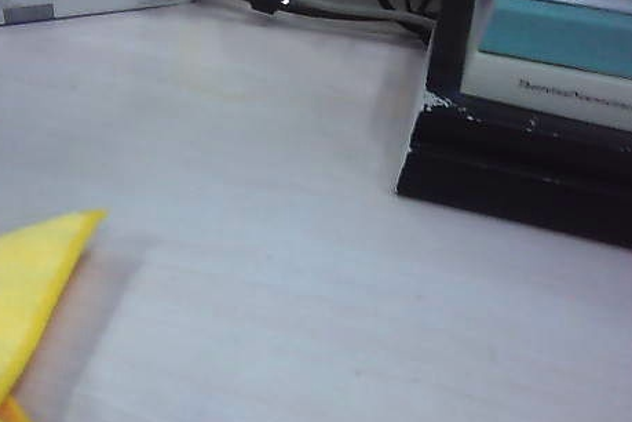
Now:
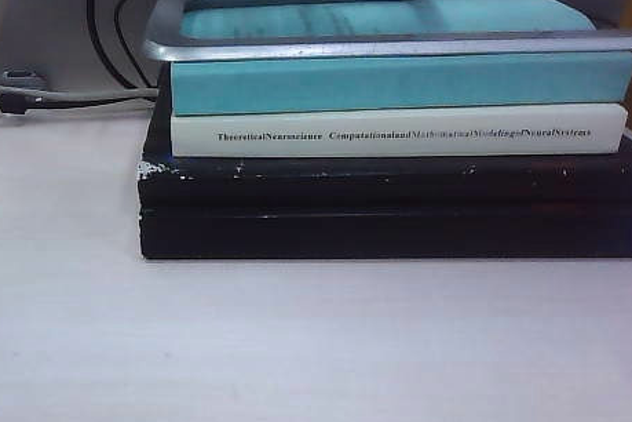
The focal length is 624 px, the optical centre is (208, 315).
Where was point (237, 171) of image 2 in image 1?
[530, 124]
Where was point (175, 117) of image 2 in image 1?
[479, 52]
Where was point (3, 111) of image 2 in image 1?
[254, 7]
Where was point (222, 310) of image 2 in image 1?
[478, 268]
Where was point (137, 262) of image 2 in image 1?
[388, 196]
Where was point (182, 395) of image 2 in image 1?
[436, 342]
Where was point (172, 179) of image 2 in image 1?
[456, 118]
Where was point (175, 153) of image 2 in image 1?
[463, 91]
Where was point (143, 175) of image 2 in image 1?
[428, 107]
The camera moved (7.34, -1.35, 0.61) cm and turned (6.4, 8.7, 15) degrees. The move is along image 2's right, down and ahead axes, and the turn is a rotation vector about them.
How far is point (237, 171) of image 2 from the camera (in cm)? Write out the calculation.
In image 1: (530, 124)
Lens distortion: small
Corrected for the turn = (530, 124) rotated by (-6.4, -8.7, -15) degrees = (366, 148)
Parallax in x = 366 − 237 = 129 px
Pixels from centre = 366 − 208 = 158 px
Depth = (focal length × move right − pixels from centre × move ahead) ÷ parallax = (624 × 7.34 − 158 × 0.61) ÷ 129 = (4580.16 − 96.38) ÷ 129 = 4483.78 ÷ 129 = 34.8 cm
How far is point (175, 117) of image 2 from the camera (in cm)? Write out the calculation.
In image 1: (479, 52)
Lens distortion: small
Corrected for the turn = (479, 52) rotated by (-6.4, -8.7, -15) degrees = (304, 96)
Parallax in x = 304 − 175 = 129 px
Pixels from centre = 304 − 208 = 96 px
Depth = (focal length × move right − pixels from centre × move ahead) ÷ parallax = (624 × 7.34 − 96 × 0.61) ÷ 129 = (4580.16 − 58.56) ÷ 129 = 4521.6 ÷ 129 = 35.1 cm
